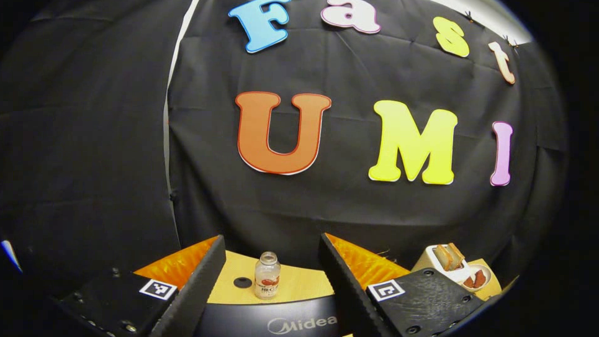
distance from camera to pixel (218,133)	0.579 metres
depth reading for pixel (359,241)	0.605 metres
pixel (176,156) distance to camera	0.598 metres
